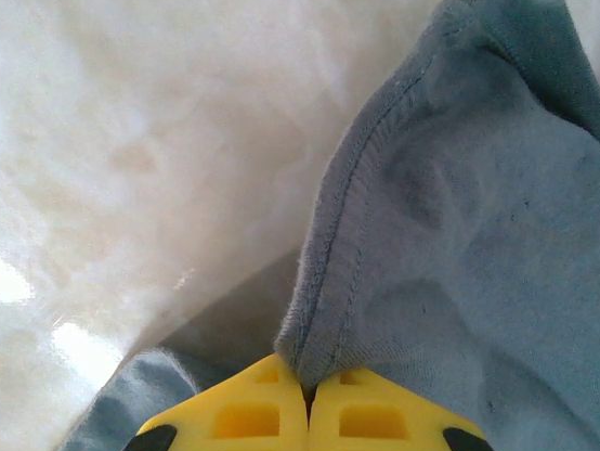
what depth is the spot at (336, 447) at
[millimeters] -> 59 millimeters
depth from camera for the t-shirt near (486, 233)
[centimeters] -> 17.7 centimeters
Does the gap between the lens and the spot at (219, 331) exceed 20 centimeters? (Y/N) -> N
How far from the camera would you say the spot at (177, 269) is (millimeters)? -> 148 millimeters
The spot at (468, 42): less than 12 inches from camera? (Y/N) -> Y
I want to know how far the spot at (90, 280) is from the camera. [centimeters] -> 14.1 centimeters
